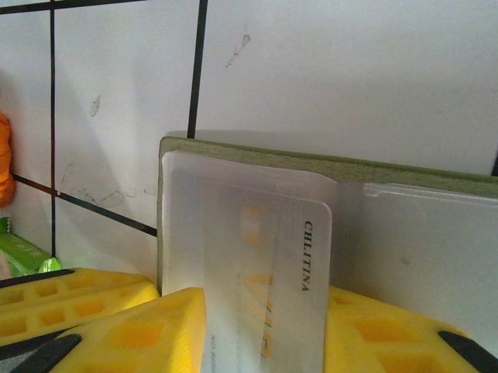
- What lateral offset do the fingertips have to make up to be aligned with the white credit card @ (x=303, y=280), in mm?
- 13 mm right.
